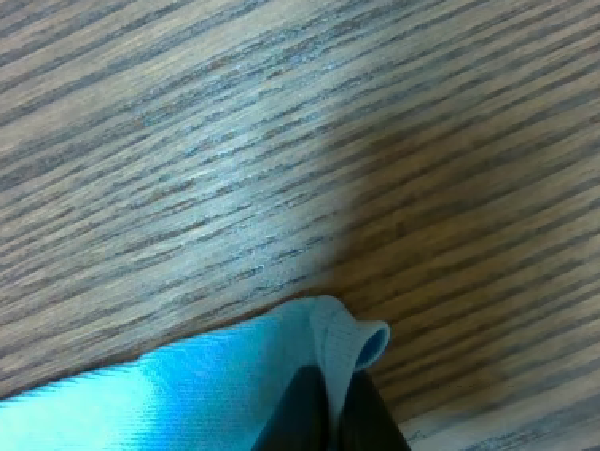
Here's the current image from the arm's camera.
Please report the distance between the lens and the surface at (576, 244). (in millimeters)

Along the camera's viewing axis, the surface at (576, 244) is 91 mm out.

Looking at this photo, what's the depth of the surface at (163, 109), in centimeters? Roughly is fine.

From the lens, the surface at (163, 109) is about 10 cm away.

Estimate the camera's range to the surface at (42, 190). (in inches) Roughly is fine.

The surface at (42, 190) lies at roughly 4 in from the camera.

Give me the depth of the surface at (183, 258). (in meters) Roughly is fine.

From the lens, the surface at (183, 258) is about 0.10 m away.

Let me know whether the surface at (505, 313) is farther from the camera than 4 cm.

yes

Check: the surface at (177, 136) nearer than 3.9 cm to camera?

no

